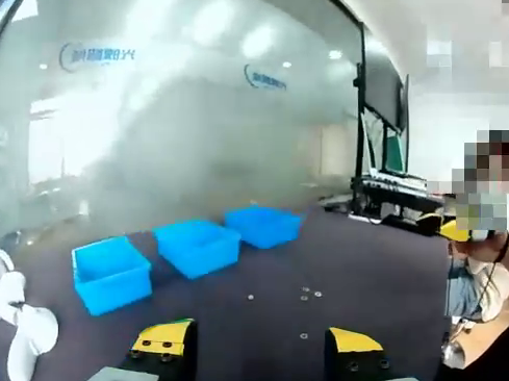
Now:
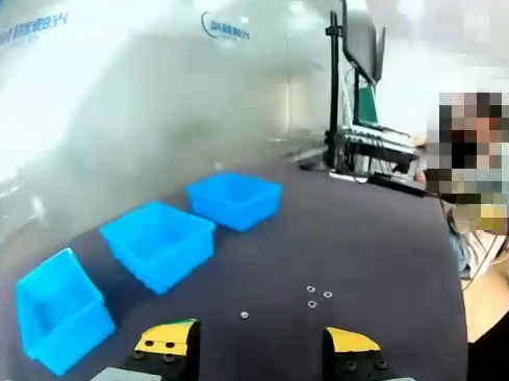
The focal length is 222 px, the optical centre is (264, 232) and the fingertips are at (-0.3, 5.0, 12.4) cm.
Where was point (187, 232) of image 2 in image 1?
[219, 238]
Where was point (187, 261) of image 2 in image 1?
[217, 260]
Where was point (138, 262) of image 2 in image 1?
[178, 253]
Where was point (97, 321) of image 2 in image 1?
[139, 283]
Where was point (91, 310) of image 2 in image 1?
[137, 273]
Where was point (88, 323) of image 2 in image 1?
[132, 282]
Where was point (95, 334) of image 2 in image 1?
[134, 293]
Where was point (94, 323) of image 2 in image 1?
[136, 283]
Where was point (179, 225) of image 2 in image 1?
[213, 235]
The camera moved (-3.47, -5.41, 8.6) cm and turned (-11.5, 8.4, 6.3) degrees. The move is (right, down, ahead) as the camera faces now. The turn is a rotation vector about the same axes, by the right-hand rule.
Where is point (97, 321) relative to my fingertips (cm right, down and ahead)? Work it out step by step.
Match in image 1: (139, 283)
Lens distortion: too large to triangulate
Estimated depth ≈ 17.3 cm
Right of the camera ≈ -18.0 cm
Down from the camera ≈ 9.5 cm
From the fingertips = (right, down, depth) - fingertips = (-18.0, 9.5, 17.3) - (-0.3, 5.0, 12.4) = (-17.7, 4.5, 4.9) cm
Between the fingers? no
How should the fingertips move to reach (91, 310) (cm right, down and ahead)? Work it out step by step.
Match in image 1: (137, 273)
Lens distortion: too large to triangulate
Estimated depth ≈ 16.2 cm
Right of the camera ≈ -17.5 cm
Down from the camera ≈ 7.9 cm
From the fingertips = (right, down, depth) - fingertips = (-17.5, 7.9, 16.2) - (-0.3, 5.0, 12.4) = (-17.2, 2.9, 3.8) cm
Between the fingers? no
